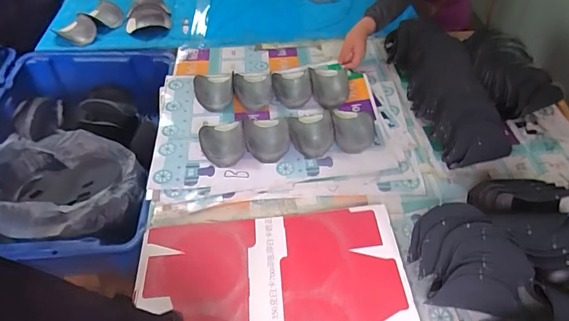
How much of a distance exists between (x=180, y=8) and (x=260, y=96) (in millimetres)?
625

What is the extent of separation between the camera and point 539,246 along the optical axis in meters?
0.622

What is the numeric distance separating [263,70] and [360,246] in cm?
63.3

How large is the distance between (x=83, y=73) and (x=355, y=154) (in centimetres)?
89.4

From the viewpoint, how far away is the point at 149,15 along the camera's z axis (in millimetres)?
1353

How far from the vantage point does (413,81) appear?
1020mm

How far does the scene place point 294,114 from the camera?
3.370 feet

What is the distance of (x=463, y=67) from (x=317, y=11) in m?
0.716

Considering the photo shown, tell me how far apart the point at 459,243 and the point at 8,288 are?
1.965 feet

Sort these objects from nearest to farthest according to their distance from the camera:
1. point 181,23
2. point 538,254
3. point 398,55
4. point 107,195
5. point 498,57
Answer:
1. point 538,254
2. point 107,195
3. point 498,57
4. point 398,55
5. point 181,23

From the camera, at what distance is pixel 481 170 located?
89.6 centimetres

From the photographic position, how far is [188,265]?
0.751 meters

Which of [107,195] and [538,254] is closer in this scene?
[538,254]

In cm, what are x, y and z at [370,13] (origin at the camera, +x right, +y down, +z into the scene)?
(25.9, -44.1, 117.4)

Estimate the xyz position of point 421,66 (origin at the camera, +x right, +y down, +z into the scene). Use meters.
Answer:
(0.380, -0.260, 1.082)

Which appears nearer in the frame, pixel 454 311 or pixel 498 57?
pixel 454 311

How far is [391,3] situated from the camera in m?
1.163

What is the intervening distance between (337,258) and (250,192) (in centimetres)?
23.4

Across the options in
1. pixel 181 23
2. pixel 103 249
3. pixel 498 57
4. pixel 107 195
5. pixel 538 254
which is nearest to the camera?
pixel 538 254

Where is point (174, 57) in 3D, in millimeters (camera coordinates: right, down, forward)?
(-337, -317, 1245)

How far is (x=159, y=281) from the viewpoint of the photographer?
2.440 ft

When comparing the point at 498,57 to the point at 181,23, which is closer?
the point at 498,57

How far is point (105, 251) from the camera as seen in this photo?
81.5 cm
